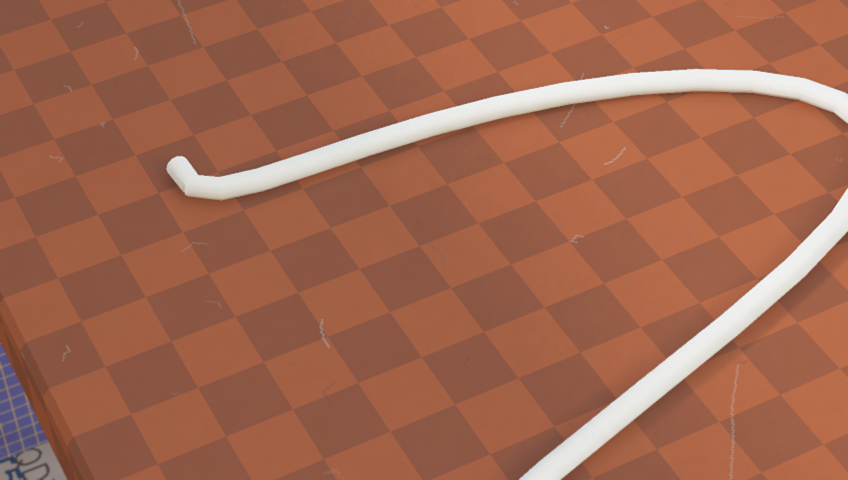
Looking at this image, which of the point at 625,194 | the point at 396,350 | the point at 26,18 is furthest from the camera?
the point at 26,18

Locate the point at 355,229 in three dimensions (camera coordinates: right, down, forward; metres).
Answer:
(-0.018, -0.003, 0.484)

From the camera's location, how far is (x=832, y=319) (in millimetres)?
457

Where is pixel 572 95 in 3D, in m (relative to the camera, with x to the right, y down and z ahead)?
(0.040, -0.039, 0.513)

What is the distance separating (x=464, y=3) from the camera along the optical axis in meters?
0.551

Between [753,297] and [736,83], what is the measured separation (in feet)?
0.270

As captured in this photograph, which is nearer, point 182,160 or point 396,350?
point 396,350

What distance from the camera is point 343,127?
0.513 m

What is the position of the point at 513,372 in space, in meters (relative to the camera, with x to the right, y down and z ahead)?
(0.021, 0.031, 0.448)

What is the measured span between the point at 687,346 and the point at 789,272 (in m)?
0.036

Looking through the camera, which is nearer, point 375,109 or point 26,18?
point 375,109

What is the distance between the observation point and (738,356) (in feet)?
1.475

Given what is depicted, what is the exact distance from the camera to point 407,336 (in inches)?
18.01

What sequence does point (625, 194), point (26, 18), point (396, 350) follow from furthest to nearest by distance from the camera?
point (26, 18)
point (625, 194)
point (396, 350)

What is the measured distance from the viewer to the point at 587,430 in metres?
0.427

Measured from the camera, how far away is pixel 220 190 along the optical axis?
489mm

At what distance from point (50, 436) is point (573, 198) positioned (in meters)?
0.146

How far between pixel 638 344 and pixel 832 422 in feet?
0.162

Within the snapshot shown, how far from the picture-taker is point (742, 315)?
0.452 meters

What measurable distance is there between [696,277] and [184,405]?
130mm

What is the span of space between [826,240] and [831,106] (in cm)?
5.4

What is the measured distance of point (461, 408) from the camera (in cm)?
44.1
